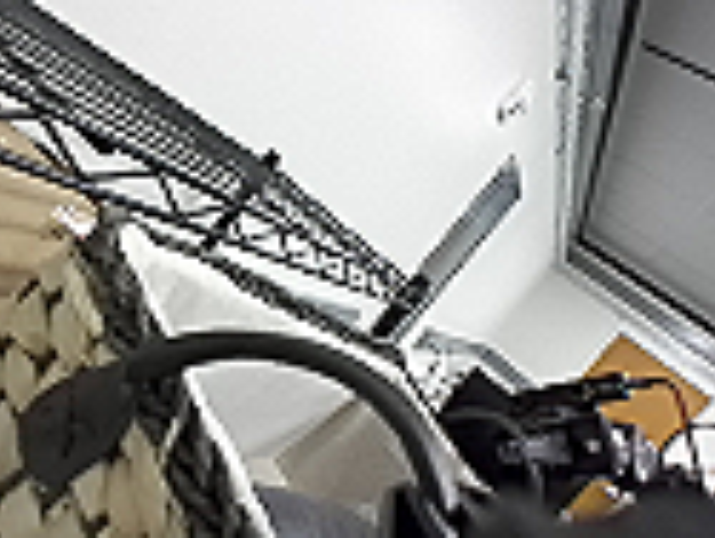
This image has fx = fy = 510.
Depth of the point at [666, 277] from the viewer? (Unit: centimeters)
379 cm

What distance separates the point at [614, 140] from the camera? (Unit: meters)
2.72 m

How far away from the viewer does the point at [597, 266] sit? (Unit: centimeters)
411 cm

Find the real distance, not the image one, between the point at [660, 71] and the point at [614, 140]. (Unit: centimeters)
71 cm

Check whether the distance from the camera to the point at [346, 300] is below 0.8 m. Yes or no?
No

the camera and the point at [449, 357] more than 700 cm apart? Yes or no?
No

